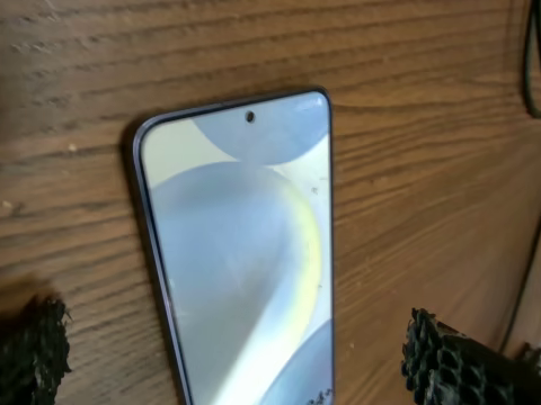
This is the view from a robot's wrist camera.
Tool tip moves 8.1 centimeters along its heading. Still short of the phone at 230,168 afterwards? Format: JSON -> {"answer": false}
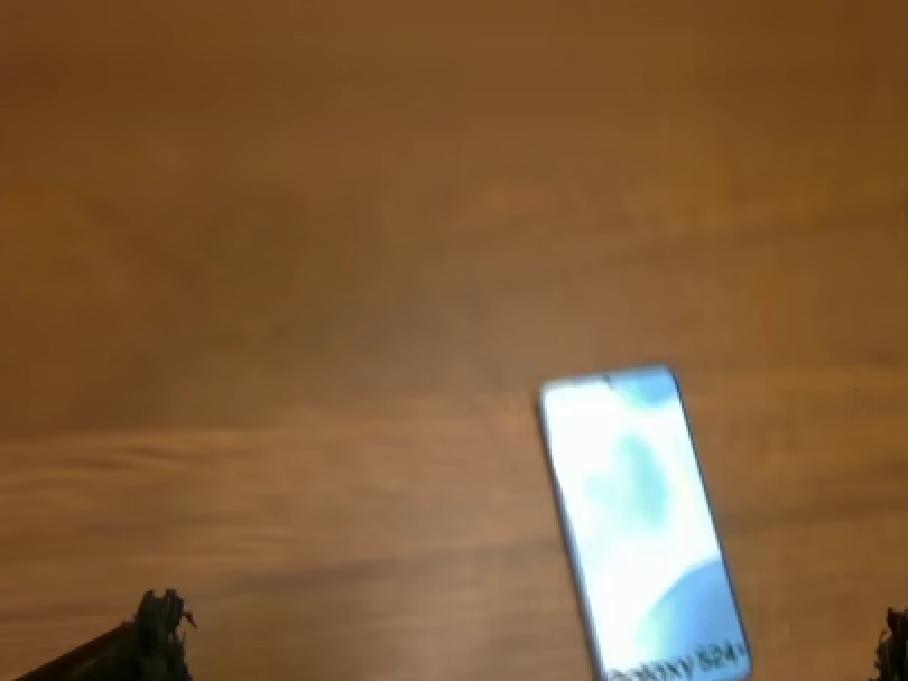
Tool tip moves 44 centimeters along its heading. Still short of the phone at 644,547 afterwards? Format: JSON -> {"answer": false}
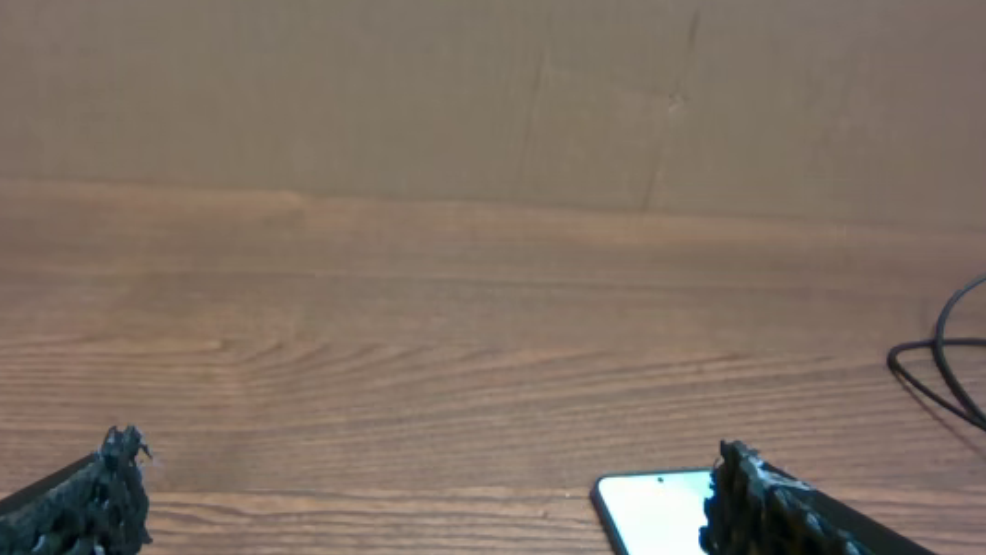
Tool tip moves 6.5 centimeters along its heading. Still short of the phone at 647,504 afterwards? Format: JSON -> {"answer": true}
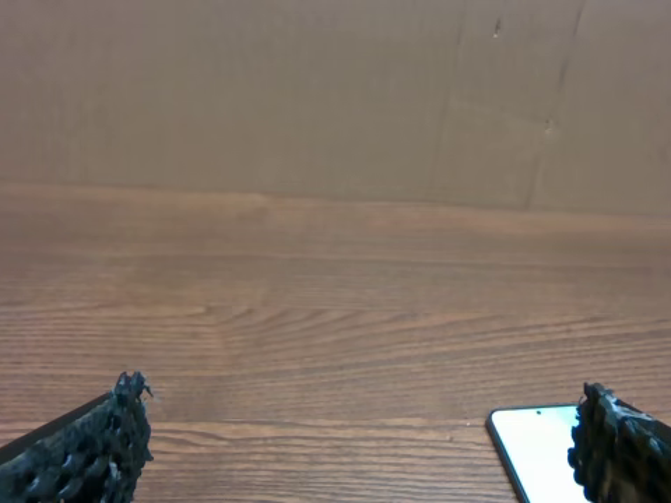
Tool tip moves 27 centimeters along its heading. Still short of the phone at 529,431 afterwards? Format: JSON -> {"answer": false}
